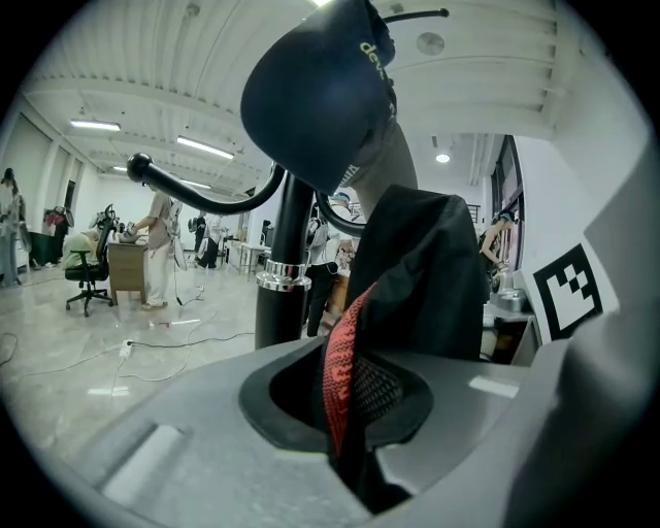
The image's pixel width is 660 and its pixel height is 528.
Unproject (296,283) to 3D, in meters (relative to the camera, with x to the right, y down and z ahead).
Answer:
(-0.029, 0.020, 0.139)

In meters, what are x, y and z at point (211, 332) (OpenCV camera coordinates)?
(-1.248, 0.771, 1.348)

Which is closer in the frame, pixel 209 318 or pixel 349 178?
pixel 349 178

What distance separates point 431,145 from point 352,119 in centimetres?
566.9

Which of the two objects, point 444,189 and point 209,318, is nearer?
point 209,318

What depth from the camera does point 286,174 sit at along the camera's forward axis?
0.130 meters

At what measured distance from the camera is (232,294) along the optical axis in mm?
2385

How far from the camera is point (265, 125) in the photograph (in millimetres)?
75

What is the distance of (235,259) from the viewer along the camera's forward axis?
3625 mm

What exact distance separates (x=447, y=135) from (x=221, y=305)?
6447 mm

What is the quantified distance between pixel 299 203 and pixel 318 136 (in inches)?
2.31

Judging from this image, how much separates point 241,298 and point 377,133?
2.742 metres

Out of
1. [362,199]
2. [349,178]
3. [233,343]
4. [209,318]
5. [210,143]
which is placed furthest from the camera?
[210,143]

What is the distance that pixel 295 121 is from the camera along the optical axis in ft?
0.258

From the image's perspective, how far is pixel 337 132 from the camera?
0.097m

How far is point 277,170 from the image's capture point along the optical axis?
0.121 metres

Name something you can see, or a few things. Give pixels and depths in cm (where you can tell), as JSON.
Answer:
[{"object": "free curved hook", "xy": [197, 199], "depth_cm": 9.1}, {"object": "cloth", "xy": [413, 277]}]

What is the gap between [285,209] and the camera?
0.134 m
